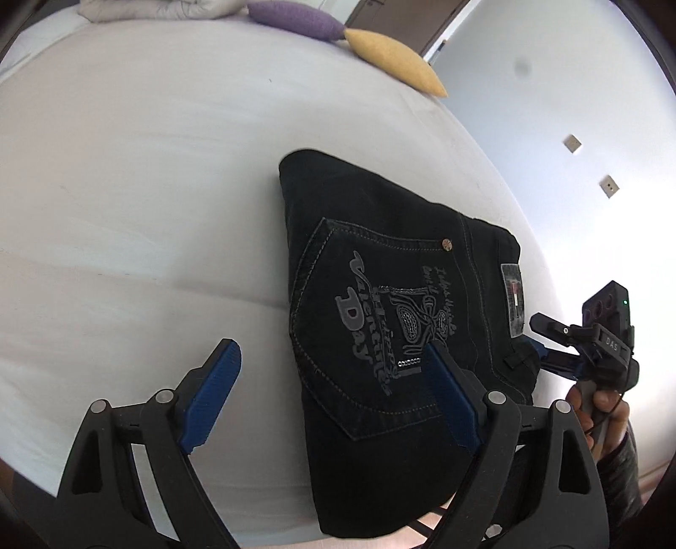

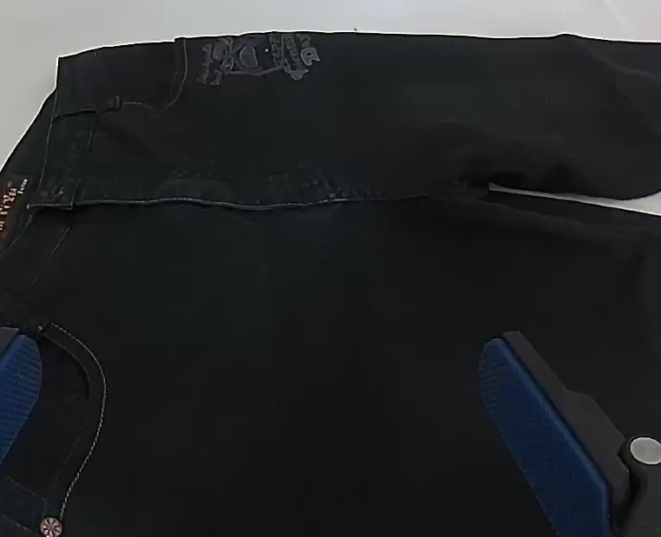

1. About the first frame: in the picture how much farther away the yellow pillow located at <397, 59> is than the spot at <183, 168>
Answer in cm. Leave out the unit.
47
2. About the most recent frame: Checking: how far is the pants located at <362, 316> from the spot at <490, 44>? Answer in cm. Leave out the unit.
31
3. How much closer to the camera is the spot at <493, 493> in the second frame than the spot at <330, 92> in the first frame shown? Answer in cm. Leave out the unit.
20
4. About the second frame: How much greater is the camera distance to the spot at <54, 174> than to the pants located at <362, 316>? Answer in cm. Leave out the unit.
5
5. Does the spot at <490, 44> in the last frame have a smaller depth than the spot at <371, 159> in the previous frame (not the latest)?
Nope.
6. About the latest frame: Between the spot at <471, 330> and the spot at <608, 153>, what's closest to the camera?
spot at <471, 330>
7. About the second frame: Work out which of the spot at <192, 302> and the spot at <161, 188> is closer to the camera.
spot at <192, 302>
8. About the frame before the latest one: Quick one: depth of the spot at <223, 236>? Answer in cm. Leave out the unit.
19
